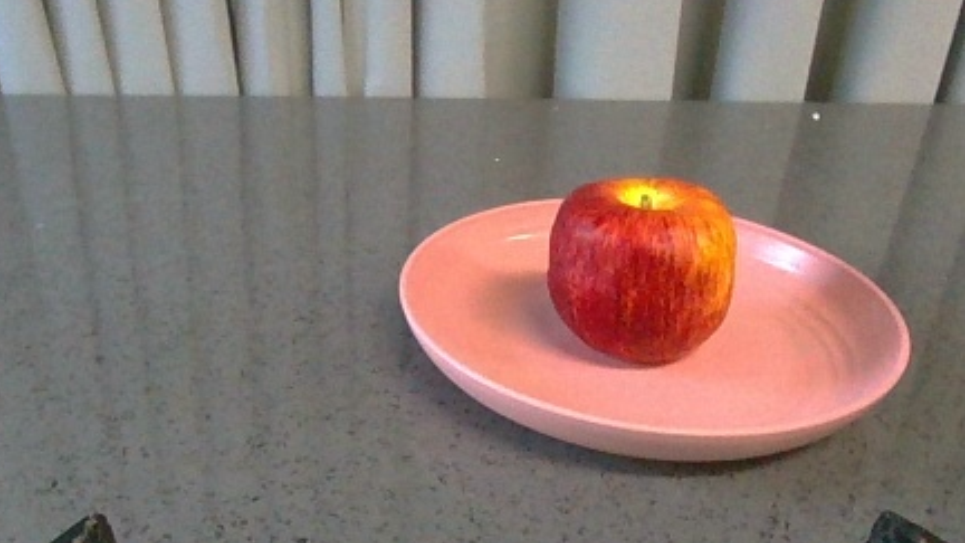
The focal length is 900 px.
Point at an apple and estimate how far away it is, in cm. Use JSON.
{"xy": [639, 264], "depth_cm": 31.4}
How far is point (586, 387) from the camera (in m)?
0.338
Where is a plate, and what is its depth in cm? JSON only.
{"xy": [798, 392], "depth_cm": 33.1}
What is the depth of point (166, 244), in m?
0.463
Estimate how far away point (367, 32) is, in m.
0.697
